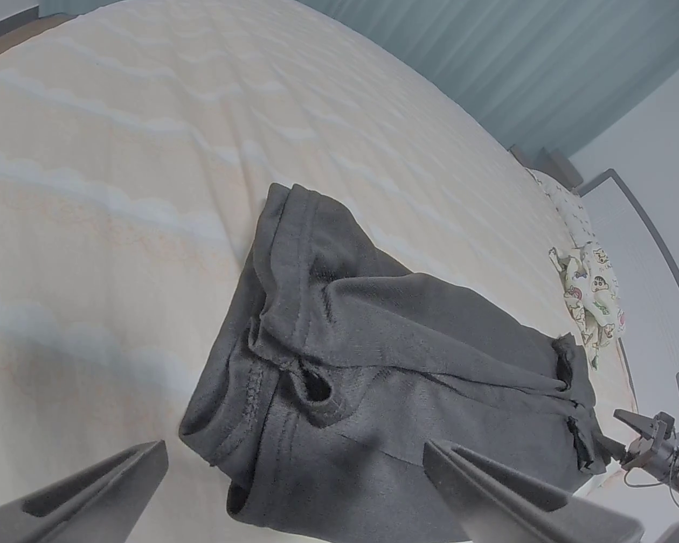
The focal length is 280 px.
How do the surface at (x=447, y=249) and the surface at (x=175, y=378) compare, which is closer to the camera? Answer in a sentence.
Answer: Of the two, the surface at (x=447, y=249) and the surface at (x=175, y=378), the one nearest the camera is the surface at (x=175, y=378).
Q: distance between the surface at (x=175, y=378) and the surface at (x=488, y=164), in cm? Answer in a sentence.
Answer: From the surface at (x=175, y=378) to the surface at (x=488, y=164) it is 84.5cm.
Is the surface at (x=163, y=296) farther from the camera than the surface at (x=82, y=428)? Write 1 for yes and 0 for no.
Answer: 1
What distance separates the surface at (x=488, y=164) from the camera, in cm? Answer in a sentence.
Answer: The surface at (x=488, y=164) is at a depth of 71.2cm.
Report the depth value at the surface at (x=317, y=119). Report lengths in cm. Answer in a sentence.
Answer: Seen from the camera, the surface at (x=317, y=119) lies at a depth of 27.9cm.
The surface at (x=447, y=249) to the surface at (x=163, y=296), how far, in cm? Answer in a sentence.
Answer: The surface at (x=163, y=296) lies at a distance from the surface at (x=447, y=249) of about 25.8cm.
